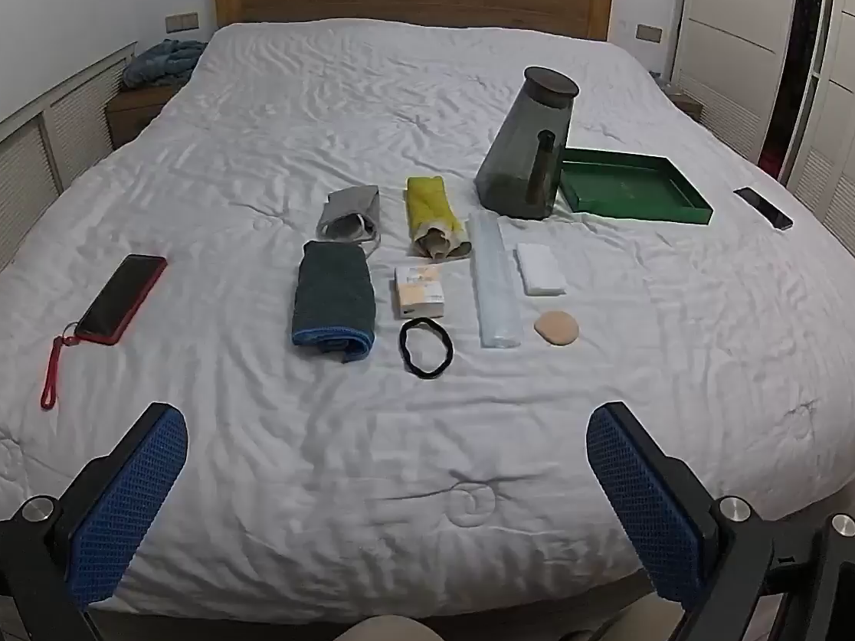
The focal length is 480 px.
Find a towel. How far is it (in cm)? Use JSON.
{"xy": [335, 304], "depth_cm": 53.6}
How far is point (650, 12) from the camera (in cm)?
196.4
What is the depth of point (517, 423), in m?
0.458
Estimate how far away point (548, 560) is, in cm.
40.8
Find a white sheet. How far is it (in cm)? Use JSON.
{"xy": [335, 491], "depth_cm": 41.9}
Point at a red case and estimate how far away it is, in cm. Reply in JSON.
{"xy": [161, 263], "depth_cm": 63.5}
